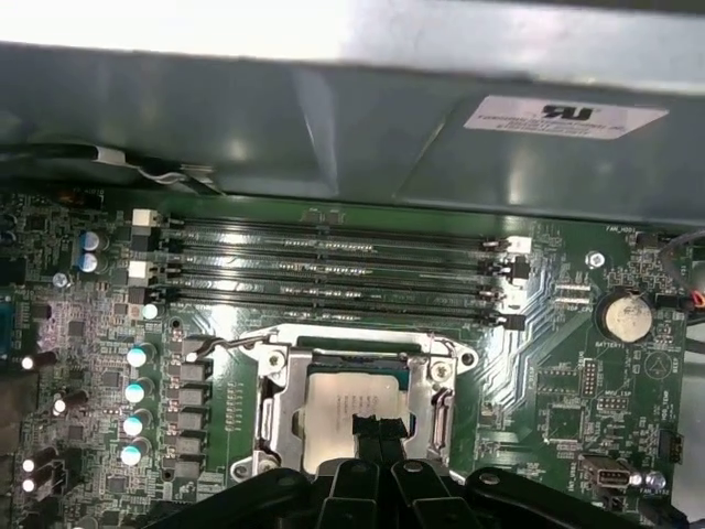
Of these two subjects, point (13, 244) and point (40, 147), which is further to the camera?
point (13, 244)

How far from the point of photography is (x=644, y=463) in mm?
192

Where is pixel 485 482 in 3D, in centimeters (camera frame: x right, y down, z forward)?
(3.3, 5.2, 10.7)

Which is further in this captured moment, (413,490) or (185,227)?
(185,227)

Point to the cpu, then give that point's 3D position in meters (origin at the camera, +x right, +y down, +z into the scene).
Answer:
[331, 406], at (-0.009, 0.057, 0.182)

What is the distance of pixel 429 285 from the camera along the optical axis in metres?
0.188

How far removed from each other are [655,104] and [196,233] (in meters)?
0.165

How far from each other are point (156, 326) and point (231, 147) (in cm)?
10.2

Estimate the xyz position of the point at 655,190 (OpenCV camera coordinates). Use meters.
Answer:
(0.091, -0.024, 0.129)

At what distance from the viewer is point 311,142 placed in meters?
0.111

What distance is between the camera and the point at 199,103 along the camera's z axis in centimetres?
9.1

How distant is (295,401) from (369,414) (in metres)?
0.031

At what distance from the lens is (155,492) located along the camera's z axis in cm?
19.0

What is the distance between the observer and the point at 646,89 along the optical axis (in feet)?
0.208

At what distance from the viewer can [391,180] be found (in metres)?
0.143

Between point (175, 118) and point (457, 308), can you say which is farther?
point (457, 308)

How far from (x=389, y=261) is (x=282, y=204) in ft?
0.171

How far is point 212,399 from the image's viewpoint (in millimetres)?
190
